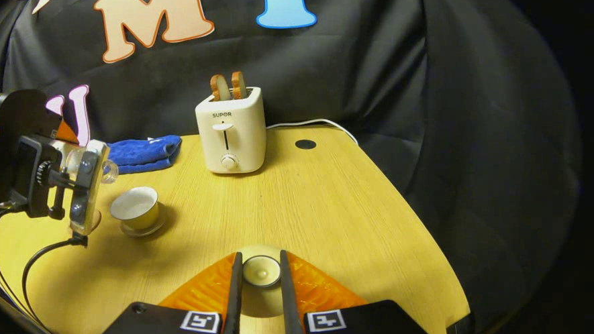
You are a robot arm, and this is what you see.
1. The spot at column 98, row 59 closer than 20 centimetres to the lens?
no
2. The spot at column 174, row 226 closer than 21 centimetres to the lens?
no
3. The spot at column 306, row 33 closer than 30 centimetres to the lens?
no
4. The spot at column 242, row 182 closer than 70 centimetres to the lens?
yes
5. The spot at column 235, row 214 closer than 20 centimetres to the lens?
no
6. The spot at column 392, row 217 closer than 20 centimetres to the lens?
no
